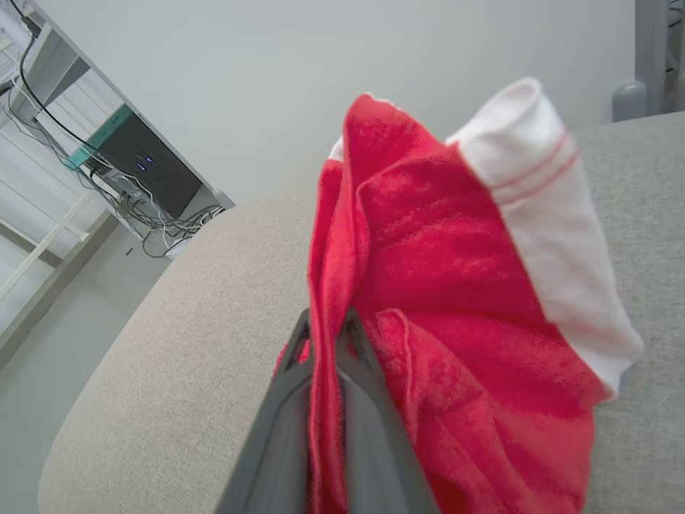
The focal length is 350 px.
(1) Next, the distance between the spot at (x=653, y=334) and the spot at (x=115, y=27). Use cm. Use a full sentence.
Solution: The straight-line distance between the spot at (x=653, y=334) and the spot at (x=115, y=27) is 89.6 centimetres.
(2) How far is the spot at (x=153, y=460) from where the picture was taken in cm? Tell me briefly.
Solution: The spot at (x=153, y=460) sits 27.9 centimetres from the camera.
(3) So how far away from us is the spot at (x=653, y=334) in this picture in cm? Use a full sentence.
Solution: The z-distance from the camera to the spot at (x=653, y=334) is 17.2 centimetres.
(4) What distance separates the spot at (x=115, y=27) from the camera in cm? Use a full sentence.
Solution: Measured from the camera, the spot at (x=115, y=27) is 64.0 centimetres away.
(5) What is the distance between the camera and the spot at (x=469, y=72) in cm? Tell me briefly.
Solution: The depth of the spot at (x=469, y=72) is 51.8 centimetres.
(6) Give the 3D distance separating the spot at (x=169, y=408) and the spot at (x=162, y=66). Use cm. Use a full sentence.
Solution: A straight line from the spot at (x=169, y=408) to the spot at (x=162, y=66) would be 67.7 centimetres long.
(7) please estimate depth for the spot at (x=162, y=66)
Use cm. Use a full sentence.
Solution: The camera's distance to the spot at (x=162, y=66) comes out to 68.0 centimetres.
